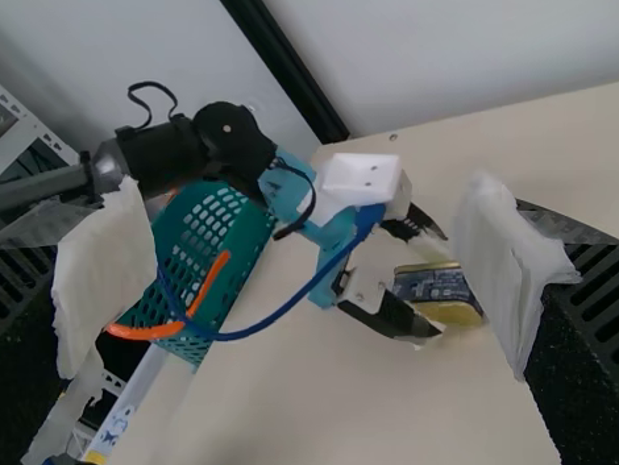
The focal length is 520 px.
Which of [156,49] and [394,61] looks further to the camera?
[156,49]

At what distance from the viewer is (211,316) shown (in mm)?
789

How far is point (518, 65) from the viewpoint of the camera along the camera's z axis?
732 mm

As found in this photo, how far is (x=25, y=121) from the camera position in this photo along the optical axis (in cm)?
121.9

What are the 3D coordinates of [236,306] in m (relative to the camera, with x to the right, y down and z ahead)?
(-0.110, 0.111, 0.796)

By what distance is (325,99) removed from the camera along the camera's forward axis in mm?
931

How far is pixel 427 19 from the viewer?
736 mm

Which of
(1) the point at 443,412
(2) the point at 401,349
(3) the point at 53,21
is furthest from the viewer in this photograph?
(3) the point at 53,21

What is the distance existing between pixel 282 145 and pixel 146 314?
0.445 meters

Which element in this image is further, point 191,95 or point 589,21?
point 191,95

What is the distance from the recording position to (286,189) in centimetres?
44.9

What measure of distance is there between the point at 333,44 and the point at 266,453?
0.620 meters

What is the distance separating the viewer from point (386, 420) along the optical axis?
522mm

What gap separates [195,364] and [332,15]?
2.057 feet

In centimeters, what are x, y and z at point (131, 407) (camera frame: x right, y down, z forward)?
(-39.9, 39.2, 118.8)

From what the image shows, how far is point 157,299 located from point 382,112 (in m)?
0.506

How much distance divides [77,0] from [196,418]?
825mm

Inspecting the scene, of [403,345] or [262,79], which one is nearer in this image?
[403,345]

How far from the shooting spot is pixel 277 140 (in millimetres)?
1091

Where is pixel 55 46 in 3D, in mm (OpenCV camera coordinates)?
(-564, -414, 1157)

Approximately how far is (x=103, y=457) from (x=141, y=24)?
37.09 inches

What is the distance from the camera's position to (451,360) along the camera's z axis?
0.523m

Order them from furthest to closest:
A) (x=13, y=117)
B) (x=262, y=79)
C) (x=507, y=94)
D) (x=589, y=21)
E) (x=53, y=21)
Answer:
(x=13, y=117) → (x=53, y=21) → (x=262, y=79) → (x=507, y=94) → (x=589, y=21)
